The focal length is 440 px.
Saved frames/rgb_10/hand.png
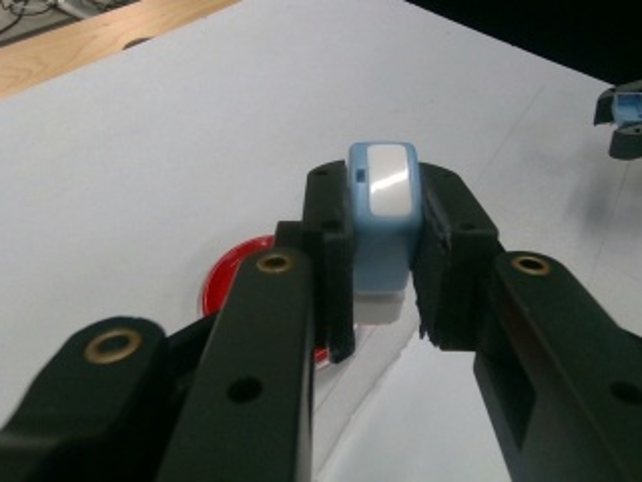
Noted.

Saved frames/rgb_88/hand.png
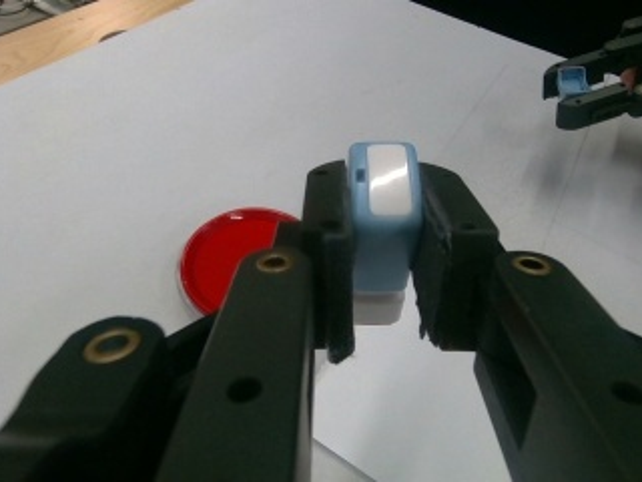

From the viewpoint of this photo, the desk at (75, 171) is 28.0 cm away.
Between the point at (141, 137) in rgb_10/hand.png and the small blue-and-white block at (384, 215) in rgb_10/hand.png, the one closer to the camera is the small blue-and-white block at (384, 215) in rgb_10/hand.png.
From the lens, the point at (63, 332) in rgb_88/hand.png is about 21.5 cm away.
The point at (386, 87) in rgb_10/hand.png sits 36.8 cm from the camera.
